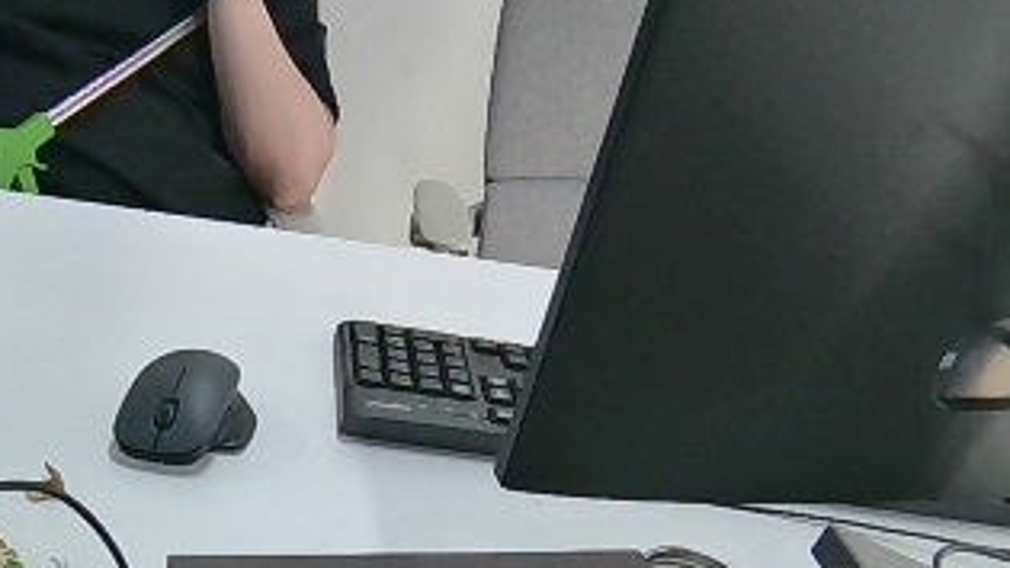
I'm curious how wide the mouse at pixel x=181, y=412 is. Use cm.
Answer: 7.6 cm
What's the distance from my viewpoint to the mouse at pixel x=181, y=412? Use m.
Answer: 0.822 m
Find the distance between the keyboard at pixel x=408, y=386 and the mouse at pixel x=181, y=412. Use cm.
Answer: 16.2 cm
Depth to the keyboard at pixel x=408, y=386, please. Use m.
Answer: 0.915 m
